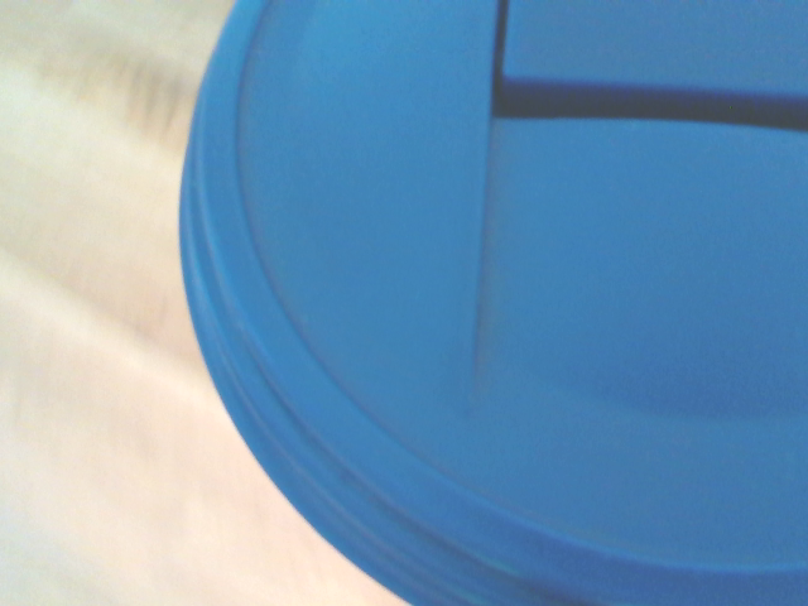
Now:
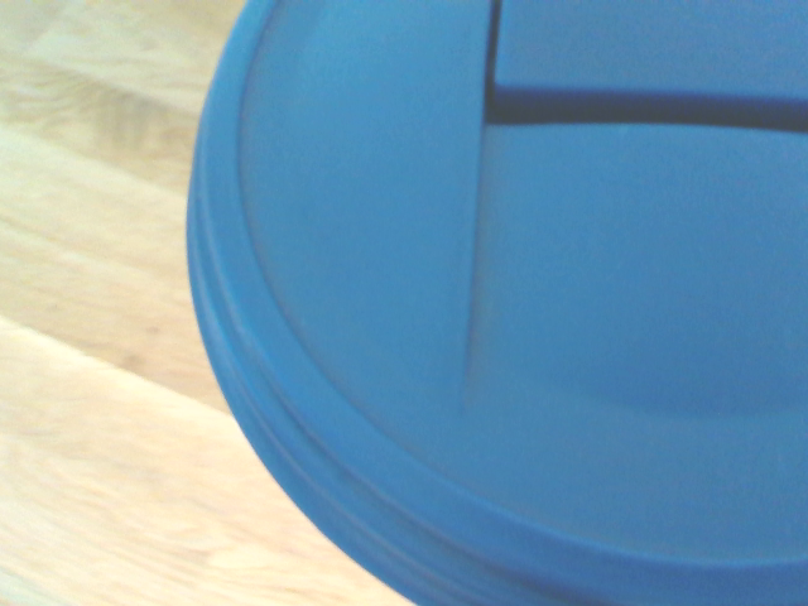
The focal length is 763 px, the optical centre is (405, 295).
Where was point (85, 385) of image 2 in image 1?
[92, 343]
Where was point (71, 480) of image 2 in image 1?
[70, 429]
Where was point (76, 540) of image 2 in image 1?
[69, 484]
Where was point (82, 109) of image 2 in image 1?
[118, 70]
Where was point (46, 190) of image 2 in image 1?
[75, 147]
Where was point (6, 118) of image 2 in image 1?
[45, 68]
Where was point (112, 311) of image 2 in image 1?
[125, 276]
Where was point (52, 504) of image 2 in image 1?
[51, 448]
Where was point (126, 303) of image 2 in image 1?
[138, 271]
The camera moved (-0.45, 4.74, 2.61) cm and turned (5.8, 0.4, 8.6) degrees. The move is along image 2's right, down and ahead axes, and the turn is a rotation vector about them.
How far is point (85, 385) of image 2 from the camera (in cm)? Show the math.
Same point in image 1: (92, 343)
Lens distortion: small
Without the rotation = (92, 343) rotated by (-5.8, -0.4, -8.6) degrees = (98, 469)
Disparity in y = 469 - 385 = 84 px
Pixels from centre = 469 - 295 = 174 px
Depth = (focal length · move down - pixels from centre · move ahead) / disparity = (763 · 4.74 - 174 · 2.61) / 84 = (3616.62 - 454.14) / 84 = 3162.48 / 84 = 37.6 cm
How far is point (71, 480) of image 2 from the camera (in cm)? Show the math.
Same point in image 1: (70, 429)
Lens distortion: small
Without the rotation = (70, 429) rotated by (-5.8, -0.4, -8.6) degrees = (85, 562)
Disparity in y = 562 - 480 = 82 px
Pixels from centre = 562 - 295 = 267 px
Depth = (focal length · move down - pixels from centre · move ahead) / disparity = (763 · 4.74 - 267 · 2.61) / 82 = (3616.62 - 696.87) / 82 = 2919.75 / 82 = 35.6 cm
